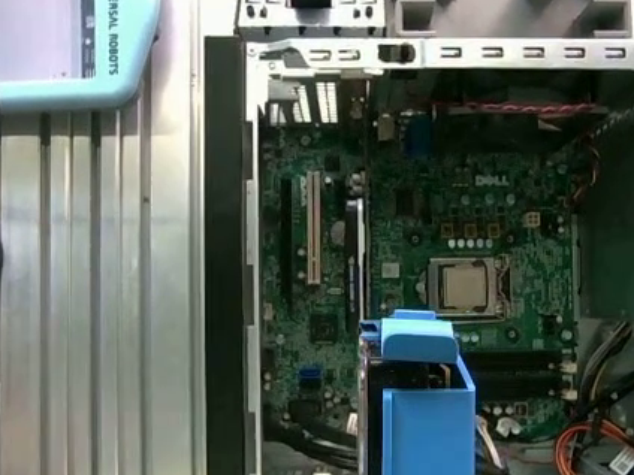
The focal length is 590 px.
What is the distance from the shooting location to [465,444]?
0.383 feet

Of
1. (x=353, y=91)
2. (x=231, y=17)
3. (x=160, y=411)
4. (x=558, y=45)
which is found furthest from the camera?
(x=231, y=17)

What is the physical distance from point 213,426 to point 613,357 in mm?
322

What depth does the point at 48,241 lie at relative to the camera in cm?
49.0

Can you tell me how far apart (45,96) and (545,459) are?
18.33 inches

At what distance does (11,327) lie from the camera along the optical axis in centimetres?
48.4

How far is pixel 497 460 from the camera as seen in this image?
0.385 meters

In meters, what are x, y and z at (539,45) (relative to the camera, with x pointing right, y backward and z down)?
(0.117, -0.309, -0.101)

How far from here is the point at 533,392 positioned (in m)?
0.434

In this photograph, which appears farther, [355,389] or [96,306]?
[96,306]

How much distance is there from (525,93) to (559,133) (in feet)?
0.213

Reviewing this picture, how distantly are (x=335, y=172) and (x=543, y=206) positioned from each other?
6.50 inches

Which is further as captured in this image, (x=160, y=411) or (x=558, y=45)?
(x=160, y=411)

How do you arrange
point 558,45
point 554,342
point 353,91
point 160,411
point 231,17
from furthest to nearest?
point 231,17, point 160,411, point 554,342, point 353,91, point 558,45

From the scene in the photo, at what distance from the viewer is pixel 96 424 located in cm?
47.5

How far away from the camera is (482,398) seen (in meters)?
0.433

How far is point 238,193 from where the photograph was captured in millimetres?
309

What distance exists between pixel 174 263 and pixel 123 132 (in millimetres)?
114

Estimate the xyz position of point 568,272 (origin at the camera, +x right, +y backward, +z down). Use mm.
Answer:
(198, -447, 27)

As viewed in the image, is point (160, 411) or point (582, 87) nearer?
point (582, 87)

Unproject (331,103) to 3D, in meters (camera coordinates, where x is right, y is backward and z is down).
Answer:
(0.011, -0.415, -0.092)

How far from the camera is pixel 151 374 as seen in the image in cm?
47.4

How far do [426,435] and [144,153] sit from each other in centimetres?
42.4
